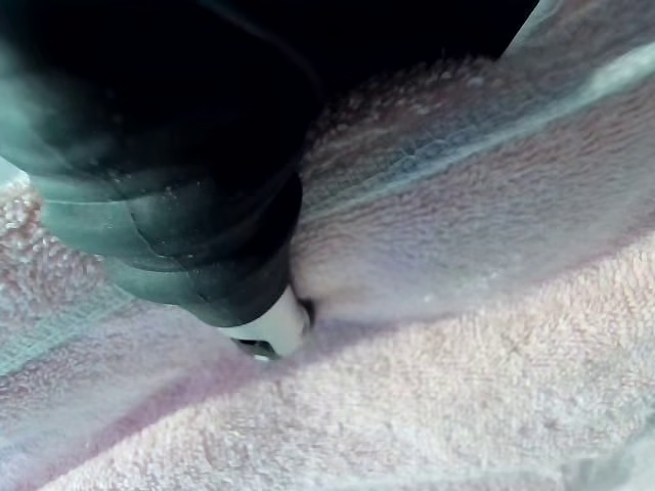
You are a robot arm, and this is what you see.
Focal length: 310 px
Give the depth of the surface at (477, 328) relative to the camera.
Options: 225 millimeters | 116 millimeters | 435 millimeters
116 millimeters
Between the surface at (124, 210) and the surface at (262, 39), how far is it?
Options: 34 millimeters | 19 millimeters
34 millimeters
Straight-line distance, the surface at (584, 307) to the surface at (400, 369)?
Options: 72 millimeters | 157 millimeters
72 millimeters
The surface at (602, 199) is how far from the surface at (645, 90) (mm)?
29 millimeters
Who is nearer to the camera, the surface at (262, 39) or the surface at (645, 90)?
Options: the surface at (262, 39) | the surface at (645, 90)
the surface at (262, 39)
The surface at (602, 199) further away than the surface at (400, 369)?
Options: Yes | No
No
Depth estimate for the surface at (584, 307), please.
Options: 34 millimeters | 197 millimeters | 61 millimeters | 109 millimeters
109 millimeters
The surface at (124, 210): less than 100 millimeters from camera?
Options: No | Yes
Yes
